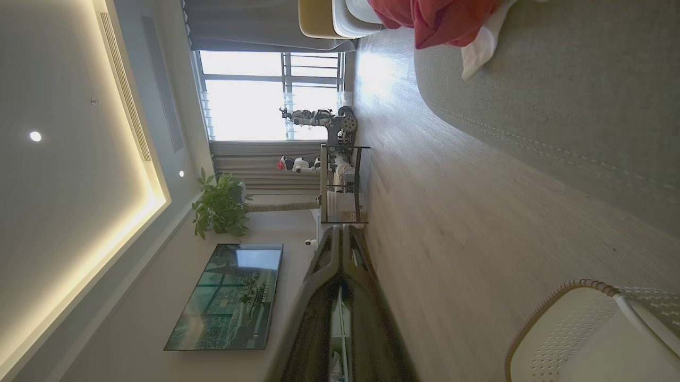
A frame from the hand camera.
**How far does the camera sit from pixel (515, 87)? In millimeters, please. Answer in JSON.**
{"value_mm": 240}

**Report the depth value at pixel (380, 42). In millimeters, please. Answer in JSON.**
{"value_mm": 1934}

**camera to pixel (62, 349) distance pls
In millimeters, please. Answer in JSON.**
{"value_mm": 2093}

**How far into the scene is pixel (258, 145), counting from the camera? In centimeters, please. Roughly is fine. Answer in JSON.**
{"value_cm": 386}

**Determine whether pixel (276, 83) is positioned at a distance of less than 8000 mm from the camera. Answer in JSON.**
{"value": true}

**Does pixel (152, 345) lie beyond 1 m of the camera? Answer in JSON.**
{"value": true}

